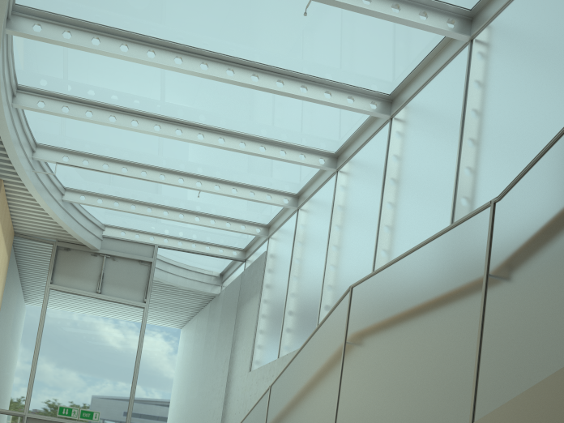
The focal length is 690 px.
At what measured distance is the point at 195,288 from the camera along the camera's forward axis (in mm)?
14707

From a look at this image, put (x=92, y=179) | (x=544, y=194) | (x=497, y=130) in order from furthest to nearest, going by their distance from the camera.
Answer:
(x=92, y=179) → (x=497, y=130) → (x=544, y=194)

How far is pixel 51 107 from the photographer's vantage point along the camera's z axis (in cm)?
963

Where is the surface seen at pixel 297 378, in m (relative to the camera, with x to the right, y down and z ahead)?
(0.13, 1.24, 5.12)

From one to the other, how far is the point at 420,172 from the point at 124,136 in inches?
186

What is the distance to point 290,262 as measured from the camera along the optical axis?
11.9 metres

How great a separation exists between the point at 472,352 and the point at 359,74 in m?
6.11

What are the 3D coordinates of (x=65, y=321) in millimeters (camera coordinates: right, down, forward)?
(-4338, 2121, 13622)

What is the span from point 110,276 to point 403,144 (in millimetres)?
7814

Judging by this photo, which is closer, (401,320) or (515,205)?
(515,205)

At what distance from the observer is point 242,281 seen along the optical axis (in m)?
15.0

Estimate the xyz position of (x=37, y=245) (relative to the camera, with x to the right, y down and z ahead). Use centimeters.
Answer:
(-488, 65, 1399)

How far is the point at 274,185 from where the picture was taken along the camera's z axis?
1192cm

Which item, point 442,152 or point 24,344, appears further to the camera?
point 24,344

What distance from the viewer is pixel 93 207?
44.5 feet

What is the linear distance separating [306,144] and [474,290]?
7471 millimetres

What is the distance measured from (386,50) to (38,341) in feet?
28.8

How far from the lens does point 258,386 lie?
1183 centimetres

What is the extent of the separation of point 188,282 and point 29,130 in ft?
16.7

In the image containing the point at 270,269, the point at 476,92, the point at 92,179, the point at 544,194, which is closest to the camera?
the point at 544,194

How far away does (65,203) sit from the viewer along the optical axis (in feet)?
42.2

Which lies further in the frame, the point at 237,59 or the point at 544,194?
the point at 237,59

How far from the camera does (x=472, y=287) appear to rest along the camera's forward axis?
10.4ft
